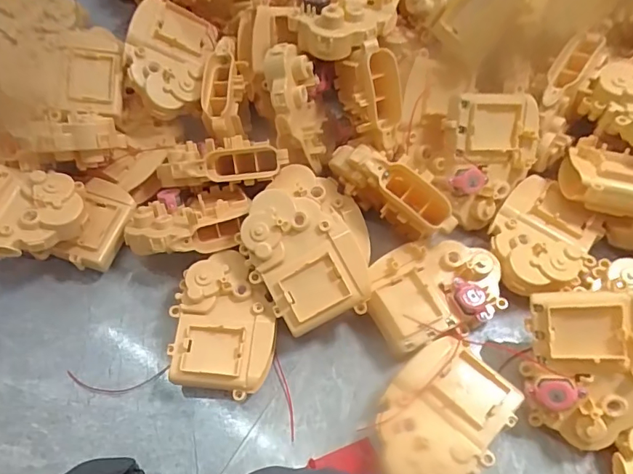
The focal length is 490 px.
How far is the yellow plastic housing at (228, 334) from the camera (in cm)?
34.6
